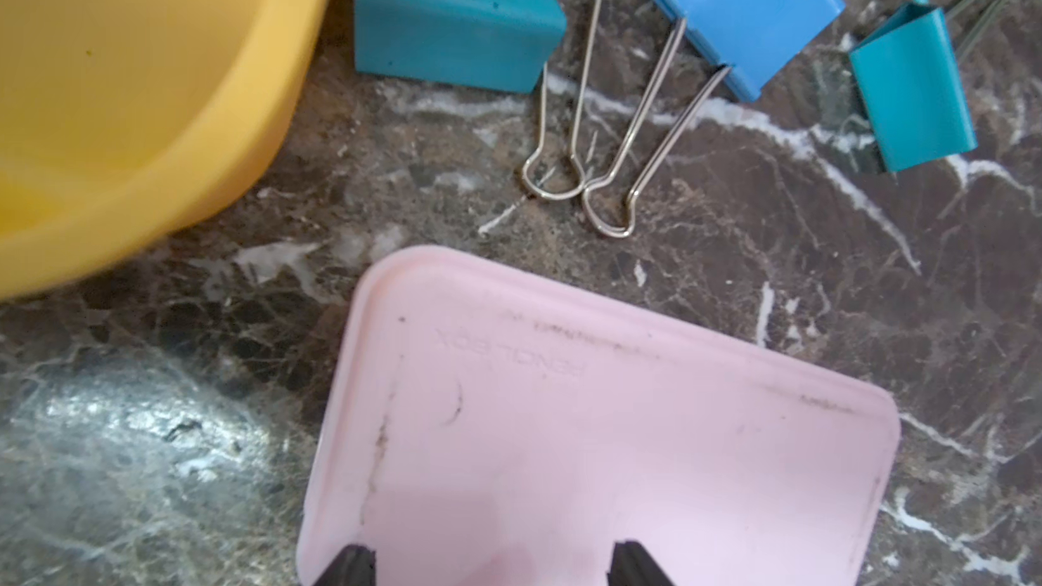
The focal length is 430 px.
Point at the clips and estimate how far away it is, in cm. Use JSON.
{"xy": [454, 39], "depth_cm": 10.5}
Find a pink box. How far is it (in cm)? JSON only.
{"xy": [606, 460], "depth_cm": 11.9}
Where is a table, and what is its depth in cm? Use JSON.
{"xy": [80, 438], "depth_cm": 10.8}
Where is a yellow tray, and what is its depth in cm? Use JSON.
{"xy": [80, 254], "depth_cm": 4.9}
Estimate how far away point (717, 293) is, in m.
0.161
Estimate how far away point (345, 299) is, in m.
0.122
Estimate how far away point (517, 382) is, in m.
0.109
